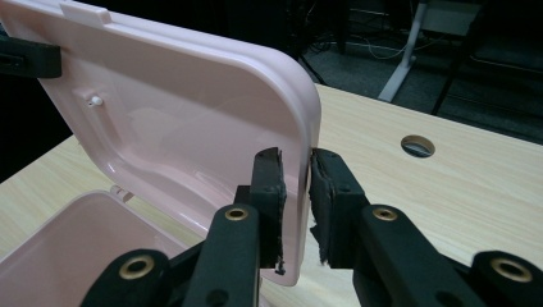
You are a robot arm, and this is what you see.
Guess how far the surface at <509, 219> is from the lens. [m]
Roughly 0.342 m.
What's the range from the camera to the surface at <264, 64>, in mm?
Looks like 91 mm.
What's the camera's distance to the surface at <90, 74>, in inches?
About 7.8 in from the camera.
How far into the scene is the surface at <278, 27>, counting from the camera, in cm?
The depth is 153.0 cm.
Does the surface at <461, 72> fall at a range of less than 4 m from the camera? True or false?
true
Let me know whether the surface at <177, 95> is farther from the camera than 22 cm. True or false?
false
